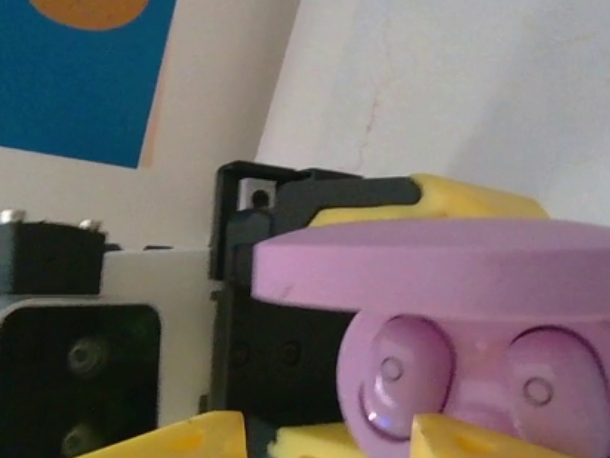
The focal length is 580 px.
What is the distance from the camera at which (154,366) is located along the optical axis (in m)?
0.133

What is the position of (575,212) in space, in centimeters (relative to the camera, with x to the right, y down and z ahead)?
(18.3, -1.1, 38.8)

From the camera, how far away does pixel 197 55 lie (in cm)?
71.9

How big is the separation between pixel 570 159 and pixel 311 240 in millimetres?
367

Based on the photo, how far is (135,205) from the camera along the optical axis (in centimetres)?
74.7

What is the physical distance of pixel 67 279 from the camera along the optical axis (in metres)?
0.129

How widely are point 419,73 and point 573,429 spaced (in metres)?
0.479

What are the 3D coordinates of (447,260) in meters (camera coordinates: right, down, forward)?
(0.016, 0.004, 0.066)

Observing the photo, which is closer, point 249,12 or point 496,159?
point 496,159

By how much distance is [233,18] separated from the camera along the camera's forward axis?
725 mm

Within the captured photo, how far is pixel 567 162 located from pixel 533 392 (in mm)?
354

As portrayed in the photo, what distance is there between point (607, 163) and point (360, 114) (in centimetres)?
26.7

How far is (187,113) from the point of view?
0.738 m

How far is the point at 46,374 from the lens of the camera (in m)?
0.113

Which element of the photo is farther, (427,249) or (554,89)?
(554,89)

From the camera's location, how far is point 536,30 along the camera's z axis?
42.9 centimetres

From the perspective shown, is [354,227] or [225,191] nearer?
[354,227]

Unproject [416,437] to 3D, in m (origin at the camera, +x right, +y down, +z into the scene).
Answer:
(0.017, 0.031, 0.087)

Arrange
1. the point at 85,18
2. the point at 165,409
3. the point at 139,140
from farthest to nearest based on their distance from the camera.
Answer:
the point at 139,140
the point at 85,18
the point at 165,409

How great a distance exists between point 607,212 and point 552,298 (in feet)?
1.153

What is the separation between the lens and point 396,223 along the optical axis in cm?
8.8

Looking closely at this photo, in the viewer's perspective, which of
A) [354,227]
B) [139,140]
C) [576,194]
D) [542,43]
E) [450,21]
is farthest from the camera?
[139,140]

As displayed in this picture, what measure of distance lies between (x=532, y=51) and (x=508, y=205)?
14.26 inches
